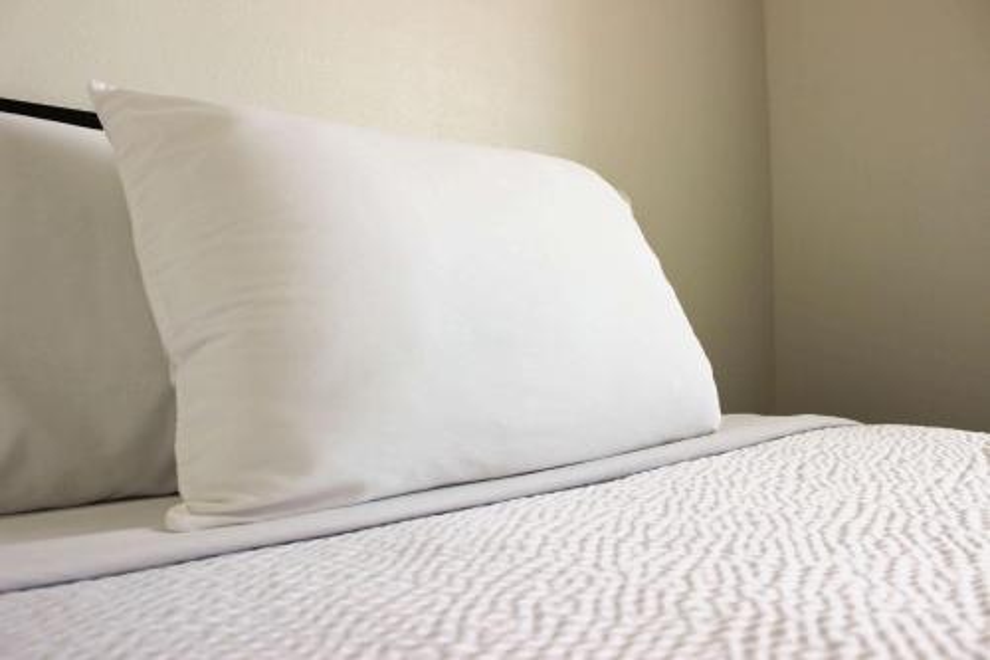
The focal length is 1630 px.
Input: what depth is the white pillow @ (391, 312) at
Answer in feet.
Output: 5.3ft
